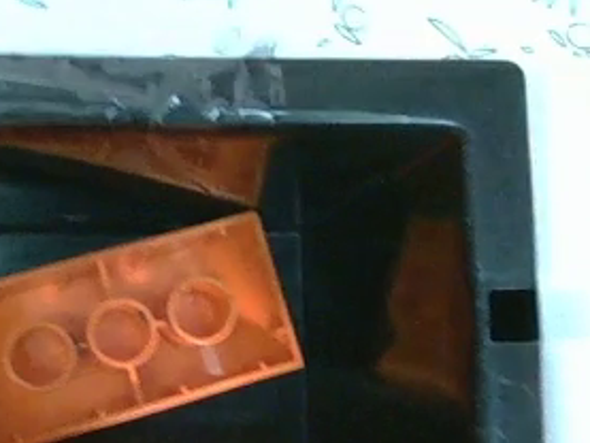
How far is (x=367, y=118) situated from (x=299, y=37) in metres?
0.091

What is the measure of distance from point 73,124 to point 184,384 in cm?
6.0

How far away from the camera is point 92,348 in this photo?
0.466 ft

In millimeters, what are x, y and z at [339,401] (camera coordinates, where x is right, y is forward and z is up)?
(8, 157, -34)

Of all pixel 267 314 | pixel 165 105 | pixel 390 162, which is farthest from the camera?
pixel 267 314

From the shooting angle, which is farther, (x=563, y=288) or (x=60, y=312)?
(x=60, y=312)

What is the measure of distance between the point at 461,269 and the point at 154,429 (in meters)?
0.081

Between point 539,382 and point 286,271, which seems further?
point 286,271

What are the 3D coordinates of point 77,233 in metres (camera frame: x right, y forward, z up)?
(-0.045, 0.170, -0.002)

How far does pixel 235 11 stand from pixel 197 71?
0.092m

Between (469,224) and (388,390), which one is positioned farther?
(388,390)

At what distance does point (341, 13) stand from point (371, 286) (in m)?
0.084

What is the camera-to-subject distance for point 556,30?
21.6 cm

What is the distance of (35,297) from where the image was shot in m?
0.143

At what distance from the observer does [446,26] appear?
209 millimetres

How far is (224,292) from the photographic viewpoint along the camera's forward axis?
0.151 meters

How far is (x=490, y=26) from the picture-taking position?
212mm

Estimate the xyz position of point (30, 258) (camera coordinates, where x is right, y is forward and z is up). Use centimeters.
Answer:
(-5.6, 17.0, -0.8)

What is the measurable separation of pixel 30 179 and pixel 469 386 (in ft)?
0.246

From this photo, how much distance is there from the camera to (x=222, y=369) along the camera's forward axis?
150 millimetres

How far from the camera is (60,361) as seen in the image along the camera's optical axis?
14.2 centimetres

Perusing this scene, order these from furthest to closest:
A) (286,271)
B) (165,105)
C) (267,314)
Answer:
1. (286,271)
2. (267,314)
3. (165,105)

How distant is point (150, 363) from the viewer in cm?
14.6
